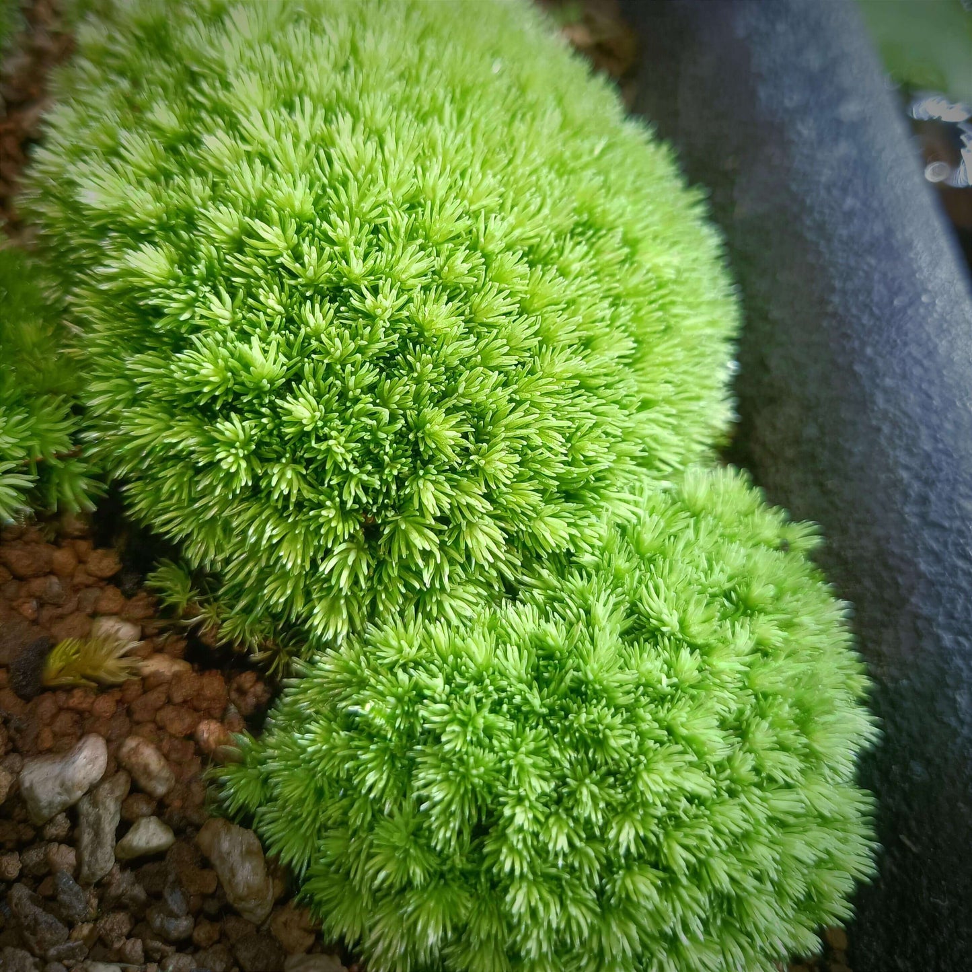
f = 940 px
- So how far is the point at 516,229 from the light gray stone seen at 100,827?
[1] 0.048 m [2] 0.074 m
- 2
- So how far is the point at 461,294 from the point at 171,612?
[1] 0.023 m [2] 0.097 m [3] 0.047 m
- 3
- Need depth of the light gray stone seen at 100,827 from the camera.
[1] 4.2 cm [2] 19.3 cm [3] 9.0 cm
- 3
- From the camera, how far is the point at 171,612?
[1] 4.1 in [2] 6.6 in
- 1
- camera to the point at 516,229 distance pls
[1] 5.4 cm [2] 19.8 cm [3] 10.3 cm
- 3
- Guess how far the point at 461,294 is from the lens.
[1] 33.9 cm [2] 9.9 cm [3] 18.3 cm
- 2
